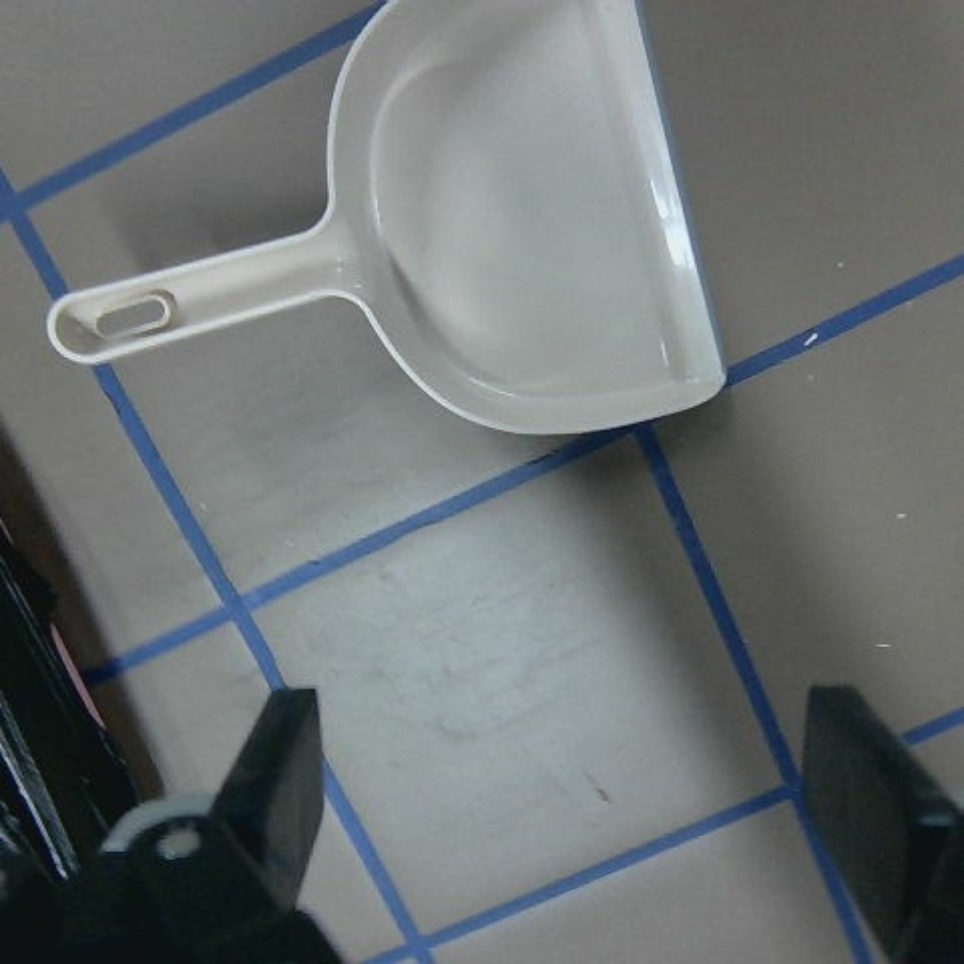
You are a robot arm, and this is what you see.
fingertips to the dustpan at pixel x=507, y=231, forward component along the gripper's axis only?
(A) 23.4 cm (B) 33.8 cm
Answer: B
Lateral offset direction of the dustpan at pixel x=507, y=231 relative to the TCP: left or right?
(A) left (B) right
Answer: A
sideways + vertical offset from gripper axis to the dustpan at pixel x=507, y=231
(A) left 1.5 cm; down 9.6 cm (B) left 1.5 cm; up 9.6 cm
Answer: B
